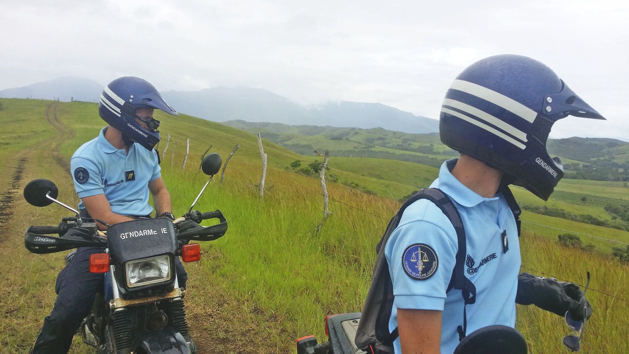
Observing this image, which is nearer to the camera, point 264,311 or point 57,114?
point 264,311

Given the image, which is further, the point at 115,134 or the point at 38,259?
the point at 38,259

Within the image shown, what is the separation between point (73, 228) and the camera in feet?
7.21

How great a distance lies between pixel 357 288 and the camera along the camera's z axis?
437 centimetres

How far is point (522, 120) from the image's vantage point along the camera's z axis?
4.69 ft

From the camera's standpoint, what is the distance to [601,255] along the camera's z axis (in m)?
5.54

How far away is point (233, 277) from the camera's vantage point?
4.86m

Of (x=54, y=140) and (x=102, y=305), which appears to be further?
(x=54, y=140)

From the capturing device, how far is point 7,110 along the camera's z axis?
185ft

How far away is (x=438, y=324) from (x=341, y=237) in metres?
4.63

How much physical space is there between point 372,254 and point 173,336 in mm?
3440

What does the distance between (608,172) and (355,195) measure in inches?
672

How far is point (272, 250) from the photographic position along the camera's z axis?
17.9 feet

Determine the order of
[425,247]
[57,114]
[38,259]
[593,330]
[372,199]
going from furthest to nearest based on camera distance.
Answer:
[57,114] → [372,199] → [38,259] → [593,330] → [425,247]

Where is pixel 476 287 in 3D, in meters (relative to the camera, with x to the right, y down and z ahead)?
(0.58, 0.40, 1.34)

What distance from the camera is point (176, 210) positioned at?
818cm

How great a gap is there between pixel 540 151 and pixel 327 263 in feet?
13.3

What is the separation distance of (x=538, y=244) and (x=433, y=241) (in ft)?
16.4

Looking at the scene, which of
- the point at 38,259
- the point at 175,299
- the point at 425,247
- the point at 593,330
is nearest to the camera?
the point at 425,247

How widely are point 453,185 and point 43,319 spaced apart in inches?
181

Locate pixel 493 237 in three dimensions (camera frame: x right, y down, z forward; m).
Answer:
(0.67, 0.23, 1.41)

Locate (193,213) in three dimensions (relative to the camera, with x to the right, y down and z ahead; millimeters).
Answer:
(-876, 267, 2709)

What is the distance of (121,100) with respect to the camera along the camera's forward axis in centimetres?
298
